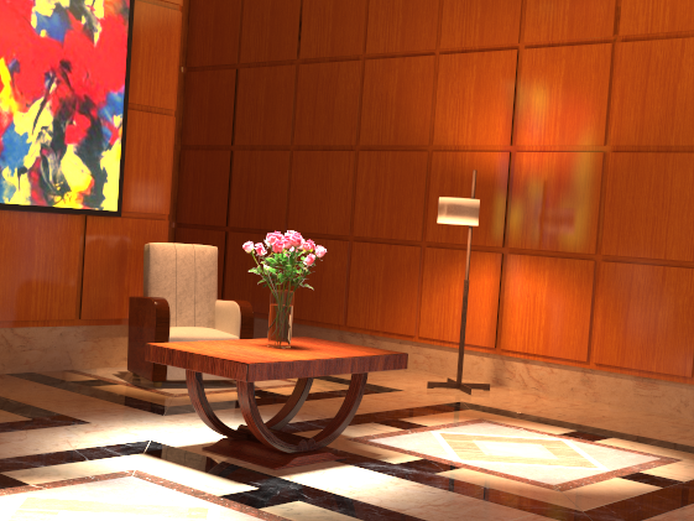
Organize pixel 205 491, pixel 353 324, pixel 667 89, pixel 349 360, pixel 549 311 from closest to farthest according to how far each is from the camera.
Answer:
pixel 205 491 < pixel 349 360 < pixel 667 89 < pixel 549 311 < pixel 353 324

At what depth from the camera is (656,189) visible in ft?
25.9

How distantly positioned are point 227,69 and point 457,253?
3.33 meters

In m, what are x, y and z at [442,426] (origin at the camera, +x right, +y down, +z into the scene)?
(0.58, 1.01, 6.68)

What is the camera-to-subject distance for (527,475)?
5467mm

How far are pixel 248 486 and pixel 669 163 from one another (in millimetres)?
4407

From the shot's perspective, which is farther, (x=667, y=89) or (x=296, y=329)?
(x=296, y=329)

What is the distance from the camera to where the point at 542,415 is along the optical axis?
7408 mm

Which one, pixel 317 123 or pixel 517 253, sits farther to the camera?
pixel 317 123

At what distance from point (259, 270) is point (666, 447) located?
2752 mm

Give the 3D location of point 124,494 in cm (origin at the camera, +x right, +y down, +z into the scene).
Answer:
(-92, 97, 449)

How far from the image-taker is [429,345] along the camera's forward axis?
921 cm

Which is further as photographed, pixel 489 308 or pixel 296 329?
pixel 296 329

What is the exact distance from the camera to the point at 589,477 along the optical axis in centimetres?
555

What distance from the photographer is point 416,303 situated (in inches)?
364

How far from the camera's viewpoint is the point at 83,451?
5238 millimetres

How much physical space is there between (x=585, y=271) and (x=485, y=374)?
4.02 feet

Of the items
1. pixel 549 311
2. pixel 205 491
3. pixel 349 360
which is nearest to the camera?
pixel 205 491

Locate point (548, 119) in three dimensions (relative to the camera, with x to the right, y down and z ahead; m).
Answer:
(1.54, -1.08, 8.47)

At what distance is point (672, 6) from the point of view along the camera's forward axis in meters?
7.86

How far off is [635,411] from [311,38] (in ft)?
14.8

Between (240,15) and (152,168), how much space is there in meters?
3.06

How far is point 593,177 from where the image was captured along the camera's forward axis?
822 centimetres
